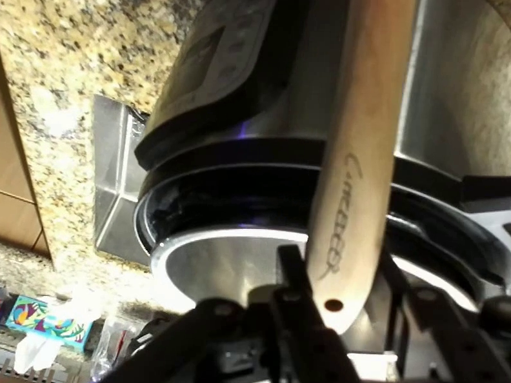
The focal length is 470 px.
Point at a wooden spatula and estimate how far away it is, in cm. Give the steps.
Pixel: (348, 211)
Edge pixels: (324, 158), (392, 169)
Size in the image = sqrt((392 - 324)**2 + (169 - 158)**2) = 69 px
Physical size ~ 2.1 cm
Depth = focal length * physical size / size in the image = 470 * 2.1 / 69 = 14.3 cm
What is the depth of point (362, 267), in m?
0.148
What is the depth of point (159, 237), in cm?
27.4
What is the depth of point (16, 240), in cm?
114.1
